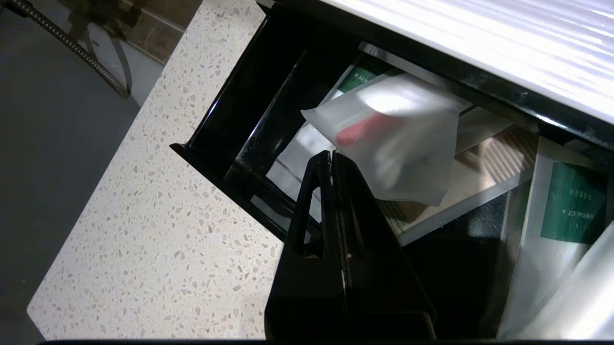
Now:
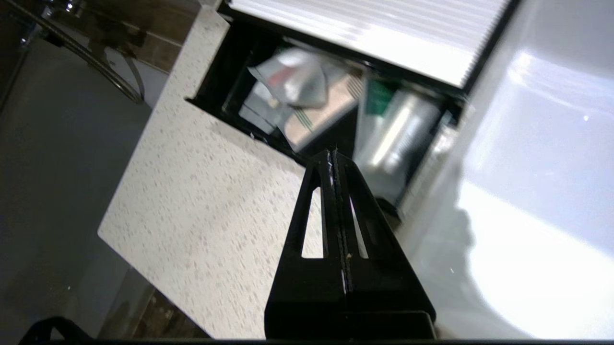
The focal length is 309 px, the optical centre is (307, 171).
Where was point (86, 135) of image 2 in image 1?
[62, 124]
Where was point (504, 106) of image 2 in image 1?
out of view
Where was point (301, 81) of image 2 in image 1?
[409, 149]
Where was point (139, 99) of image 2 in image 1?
[125, 93]
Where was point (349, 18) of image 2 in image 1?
[570, 34]
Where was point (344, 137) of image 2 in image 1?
[465, 252]
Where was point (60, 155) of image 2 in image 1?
[29, 143]
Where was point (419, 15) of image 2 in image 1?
out of view
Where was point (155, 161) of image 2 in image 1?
[121, 216]
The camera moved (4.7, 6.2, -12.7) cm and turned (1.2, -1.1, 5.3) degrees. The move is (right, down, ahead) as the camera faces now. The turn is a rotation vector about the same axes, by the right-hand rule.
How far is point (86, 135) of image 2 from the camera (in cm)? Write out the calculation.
Same point in image 1: (62, 124)
Lens distortion: small
Without the rotation = (62, 124) rotated by (-1.2, 1.1, -5.3) degrees = (69, 153)
Parallax in y = 153 − 135 = 18 px
Pixels from centre = 153 − 171 = -18 px
Depth = (focal length × move down − pixels from centre × move ahead) / parallax = (309 × 6.2 − (-18) × (-12.7)) / 18 = (1915.8 − 228.6) / 18 = 1687.2 / 18 = 93.7 cm
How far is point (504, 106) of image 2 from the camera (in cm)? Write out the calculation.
Same point in image 1: out of view, so can't triangulate
Depth ≈ 26.7 cm
